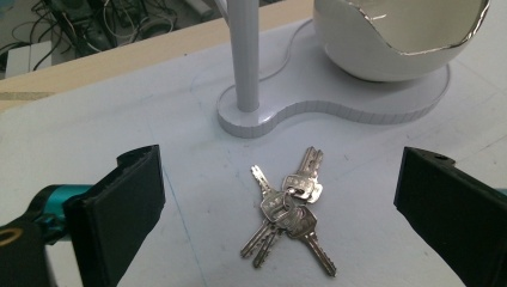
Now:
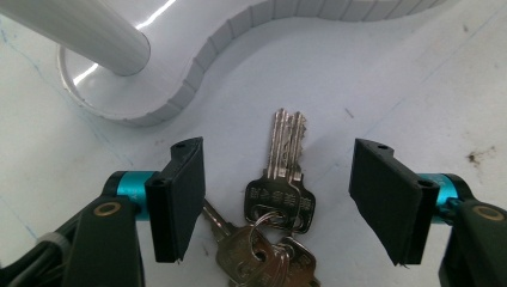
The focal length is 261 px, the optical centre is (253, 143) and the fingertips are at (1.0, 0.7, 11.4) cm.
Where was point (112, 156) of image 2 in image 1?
[220, 146]
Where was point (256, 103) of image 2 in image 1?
[299, 141]
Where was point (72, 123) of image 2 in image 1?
[205, 128]
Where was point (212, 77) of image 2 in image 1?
[281, 126]
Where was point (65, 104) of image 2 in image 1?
[206, 118]
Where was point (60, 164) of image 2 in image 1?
[193, 143]
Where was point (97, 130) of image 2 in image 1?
[217, 133]
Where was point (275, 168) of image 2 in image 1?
[304, 168]
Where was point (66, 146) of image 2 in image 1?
[199, 136]
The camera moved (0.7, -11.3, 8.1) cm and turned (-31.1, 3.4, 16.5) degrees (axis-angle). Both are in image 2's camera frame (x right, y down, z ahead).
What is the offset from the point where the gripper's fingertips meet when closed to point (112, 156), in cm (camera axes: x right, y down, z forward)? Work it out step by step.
In image 1: (220, 146)
Lens distortion: small
With the camera's turn undone = (220, 146) rotated by (31.1, -3.4, -16.5) degrees = (178, 6)
Shift in y = 6 − 156 = -150 px
Pixels from centre = 6 − 143 = -137 px
Depth = (focal length × move down − pixels from centre × move ahead) / shift = (261 × (-11.3) − (-137) × 8.1) / (-150) = (-2949.3 − (-1109.7)) / (-150) = -1839.6 / (-150) = 12.3 cm
Right of the camera = (x − centre x) × depth / focal length = (112 − 253) × 12.3 / 261 = -6.6 cm
Down from the camera = (y − centre y) × depth / focal length = (156 − 143) × 12.3 / 261 = 0.6 cm
From the fingertips = (right, down, depth) − fingertips = (-6.6, 0.6, 12.3) − (1.0, 0.7, 11.4) = (-7.6, -0.1, 0.9) cm
Between the fingers? no
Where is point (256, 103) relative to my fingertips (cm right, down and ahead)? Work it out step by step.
In image 1: (299, 141)
Lens distortion: small
With the camera's turn undone = (299, 141) rotated by (31.1, -3.4, -16.5) degrees = (264, -29)
Shift in y = -29 − 103 = -132 px
Pixels from centre = -29 − 143 = -172 px
Depth = (focal length × move down − pixels from centre × move ahead) / shift = (261 × (-11.3) − (-172) × 8.1) / (-132) = (-2949.3 − (-1393.2)) / (-132) = -1556.1 / (-132) = 11.8 cm
Right of the camera = (x − centre x) × depth / focal length = (256 − 253) × 11.8 / 261 = 0.1 cm
Down from the camera = (y − centre y) × depth / focal length = (103 − 143) × 11.8 / 261 = -1.8 cm
From the fingertips = (right, down, depth) − fingertips = (0.1, -1.8, 11.8) − (1.0, 0.7, 11.4) = (-0.9, -2.5, 0.4) cm
Between the fingers? no
